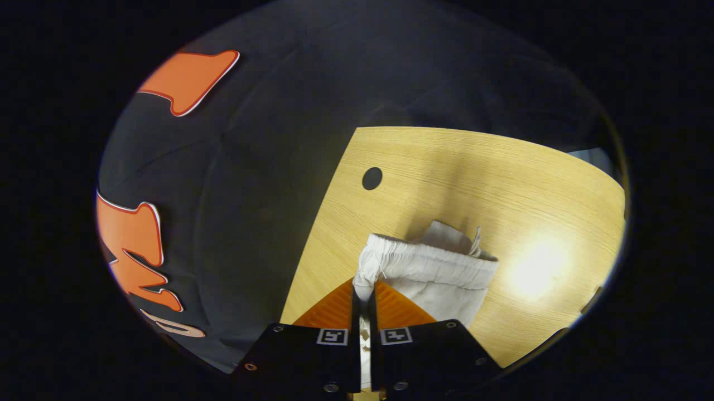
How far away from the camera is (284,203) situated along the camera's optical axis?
0.38 metres

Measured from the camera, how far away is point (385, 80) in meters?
0.37

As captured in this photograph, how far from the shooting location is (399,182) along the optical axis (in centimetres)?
33.0

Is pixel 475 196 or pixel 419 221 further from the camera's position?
pixel 419 221

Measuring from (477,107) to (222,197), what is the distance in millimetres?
765

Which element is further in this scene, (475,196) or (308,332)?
(475,196)

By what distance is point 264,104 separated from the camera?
23.8 centimetres

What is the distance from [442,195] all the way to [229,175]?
0.37 meters

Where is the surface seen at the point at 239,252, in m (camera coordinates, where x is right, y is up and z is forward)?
(-0.262, -0.119, 0.316)

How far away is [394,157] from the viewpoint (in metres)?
0.35

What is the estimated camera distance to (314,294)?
407 mm

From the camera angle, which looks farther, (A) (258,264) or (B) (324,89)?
(A) (258,264)

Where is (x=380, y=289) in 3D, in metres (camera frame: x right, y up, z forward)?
(0.017, -0.072, 0.120)

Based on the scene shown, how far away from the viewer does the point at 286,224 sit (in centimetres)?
40.4

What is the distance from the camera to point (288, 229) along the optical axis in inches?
16.19

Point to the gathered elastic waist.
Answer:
[429, 268]

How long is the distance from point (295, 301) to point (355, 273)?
0.946 ft

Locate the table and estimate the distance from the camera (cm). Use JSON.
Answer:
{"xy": [447, 166], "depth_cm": 27.1}

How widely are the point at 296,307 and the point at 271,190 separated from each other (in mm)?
419
